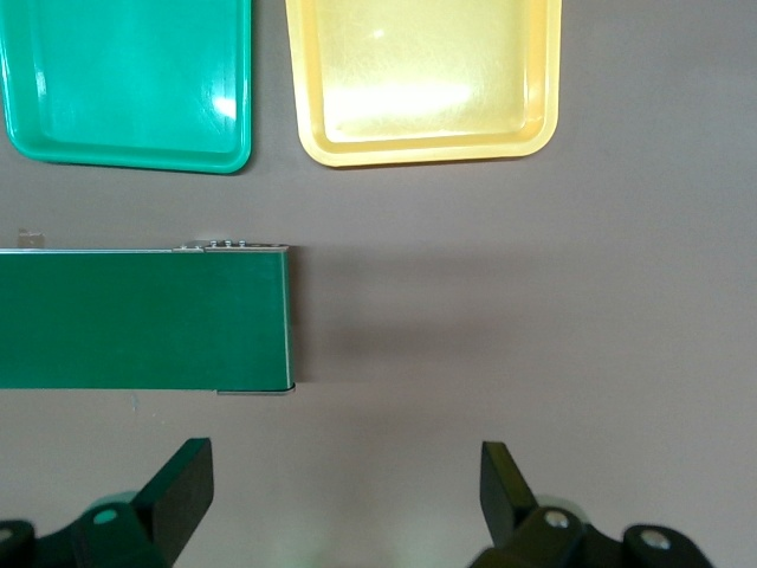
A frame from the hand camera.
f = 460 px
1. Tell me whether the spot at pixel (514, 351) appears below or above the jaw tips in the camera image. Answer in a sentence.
In the camera image, the spot at pixel (514, 351) is above the jaw tips.
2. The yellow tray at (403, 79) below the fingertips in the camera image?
No.
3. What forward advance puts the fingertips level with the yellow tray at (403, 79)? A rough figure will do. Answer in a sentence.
Projected onto the approach axis, the distance from the fingertips to the yellow tray comes to 344 millimeters.
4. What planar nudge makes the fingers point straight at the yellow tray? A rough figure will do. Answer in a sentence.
In the wrist camera view, aligning the jaws with the yellow tray takes a move of 38 millimeters to the right and 238 millimeters up.
